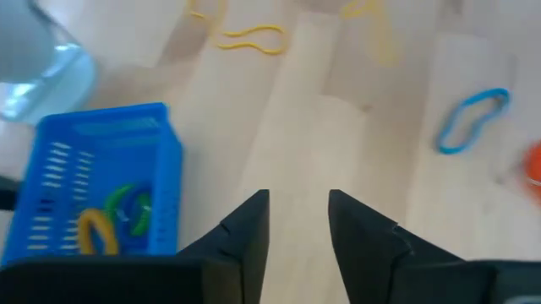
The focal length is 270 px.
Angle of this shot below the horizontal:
68 deg
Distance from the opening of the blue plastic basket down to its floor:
6cm
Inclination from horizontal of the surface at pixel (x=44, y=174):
83 deg
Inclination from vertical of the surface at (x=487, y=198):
90 deg
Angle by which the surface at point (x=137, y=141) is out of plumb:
13 deg
